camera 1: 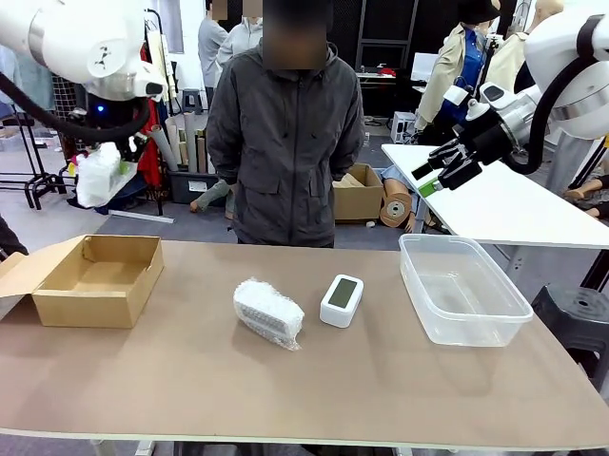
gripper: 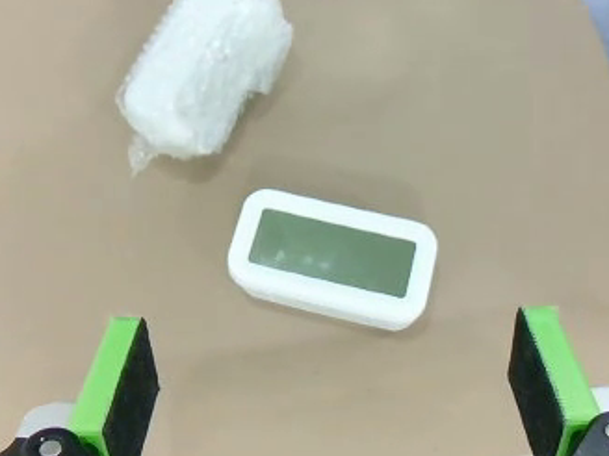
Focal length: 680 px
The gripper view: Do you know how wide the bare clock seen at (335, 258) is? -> 2.9 in
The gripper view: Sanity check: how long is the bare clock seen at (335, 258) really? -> 5.3 in
